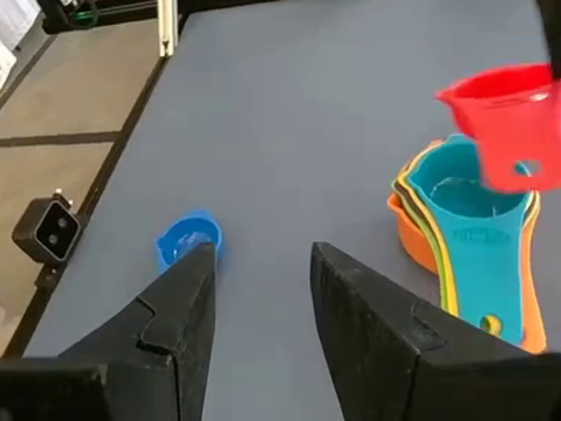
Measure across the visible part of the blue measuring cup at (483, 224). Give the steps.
True size: about 12.8 cm
Opposite edges: (449, 136), (523, 325)
Size in the image = sqrt((523 - 449)^2 + (325 - 136)^2) = 203 px
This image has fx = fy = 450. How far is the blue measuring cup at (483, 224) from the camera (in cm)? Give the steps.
Depth = focal length * true size / size in the image = 450 * 12.8 / 203 = 28.4 cm
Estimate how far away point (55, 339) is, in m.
0.39
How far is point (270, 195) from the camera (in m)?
0.43
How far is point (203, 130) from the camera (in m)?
0.52
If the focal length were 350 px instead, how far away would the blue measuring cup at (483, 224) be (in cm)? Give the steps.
Depth = focal length * true size / size in the image = 350 * 12.8 / 203 = 22.1 cm
